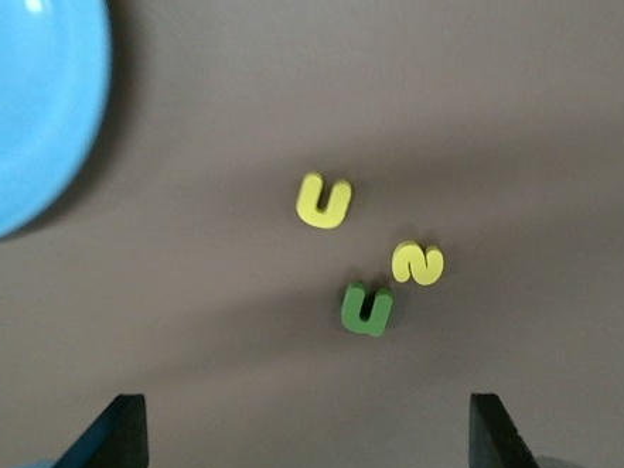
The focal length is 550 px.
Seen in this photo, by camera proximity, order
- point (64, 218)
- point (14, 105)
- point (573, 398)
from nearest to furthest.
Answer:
point (14, 105), point (64, 218), point (573, 398)

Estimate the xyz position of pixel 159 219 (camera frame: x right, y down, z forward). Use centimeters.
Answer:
(-7.4, -0.7, 27.2)

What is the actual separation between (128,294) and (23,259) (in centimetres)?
5.4

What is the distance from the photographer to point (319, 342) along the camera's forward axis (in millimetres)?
290

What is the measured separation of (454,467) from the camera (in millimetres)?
311

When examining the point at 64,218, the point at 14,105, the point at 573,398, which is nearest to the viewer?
the point at 14,105

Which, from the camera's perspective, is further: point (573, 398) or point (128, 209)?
point (573, 398)

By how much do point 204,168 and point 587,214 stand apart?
0.19m

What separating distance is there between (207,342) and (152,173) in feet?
0.30

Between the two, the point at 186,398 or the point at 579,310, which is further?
the point at 186,398

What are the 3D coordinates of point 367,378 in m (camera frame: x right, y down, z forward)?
(0.030, 0.076, 0.295)

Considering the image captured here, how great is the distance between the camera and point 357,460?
31.1 cm

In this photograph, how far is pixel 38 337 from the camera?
11.59 inches

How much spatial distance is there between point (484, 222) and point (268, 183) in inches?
4.25

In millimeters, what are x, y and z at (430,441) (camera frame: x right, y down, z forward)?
(66, 114, 306)

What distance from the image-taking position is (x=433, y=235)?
270 mm

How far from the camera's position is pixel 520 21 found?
0.24 metres

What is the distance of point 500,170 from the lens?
259 mm

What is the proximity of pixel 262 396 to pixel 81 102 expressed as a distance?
0.567 feet

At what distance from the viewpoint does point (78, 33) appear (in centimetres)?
23.3

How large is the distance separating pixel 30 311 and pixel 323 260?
152 millimetres

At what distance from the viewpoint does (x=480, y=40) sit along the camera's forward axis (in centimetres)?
24.1

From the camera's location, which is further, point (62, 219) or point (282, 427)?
point (282, 427)
